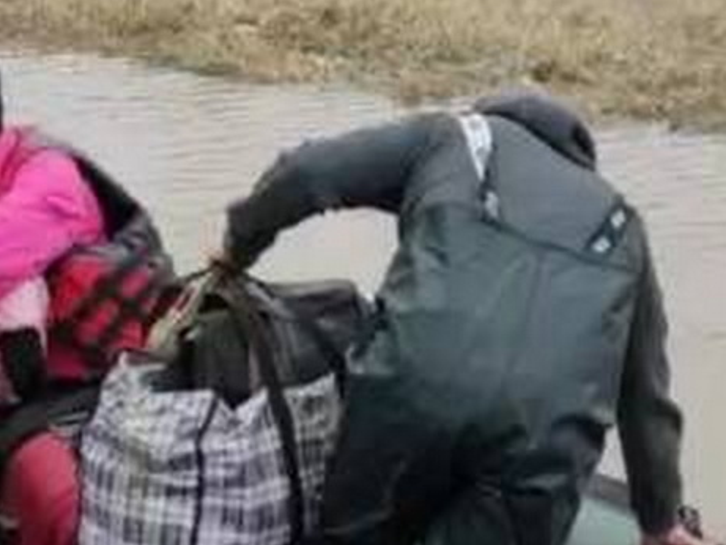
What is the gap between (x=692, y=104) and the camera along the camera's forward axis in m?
9.84

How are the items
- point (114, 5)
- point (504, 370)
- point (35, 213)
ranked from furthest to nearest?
point (114, 5) → point (35, 213) → point (504, 370)

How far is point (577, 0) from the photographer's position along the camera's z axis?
39.8ft

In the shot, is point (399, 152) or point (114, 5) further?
point (114, 5)

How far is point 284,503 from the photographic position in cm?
338

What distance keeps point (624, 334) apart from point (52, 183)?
111 centimetres

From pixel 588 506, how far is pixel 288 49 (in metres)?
7.49

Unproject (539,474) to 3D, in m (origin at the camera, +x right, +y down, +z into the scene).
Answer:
(0.24, 0.27, 3.15)

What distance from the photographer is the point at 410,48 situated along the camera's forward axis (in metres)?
10.9

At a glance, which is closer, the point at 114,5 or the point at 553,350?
the point at 553,350

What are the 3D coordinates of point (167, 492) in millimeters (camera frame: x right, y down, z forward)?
(-280, 317, 3326)

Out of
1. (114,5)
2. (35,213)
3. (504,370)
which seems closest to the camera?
(504,370)

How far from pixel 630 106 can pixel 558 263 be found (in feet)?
22.1

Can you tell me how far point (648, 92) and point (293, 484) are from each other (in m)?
6.84

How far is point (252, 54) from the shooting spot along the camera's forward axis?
1091cm

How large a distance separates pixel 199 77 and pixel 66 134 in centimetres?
142

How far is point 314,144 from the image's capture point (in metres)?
3.37

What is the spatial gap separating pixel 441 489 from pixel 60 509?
0.85m

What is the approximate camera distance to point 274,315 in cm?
346

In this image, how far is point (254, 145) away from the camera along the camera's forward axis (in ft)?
30.1

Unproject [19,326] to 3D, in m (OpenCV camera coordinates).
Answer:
(-0.57, 0.09, 3.84)

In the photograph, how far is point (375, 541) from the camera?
3.31 metres

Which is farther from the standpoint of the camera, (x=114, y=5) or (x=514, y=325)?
(x=114, y=5)
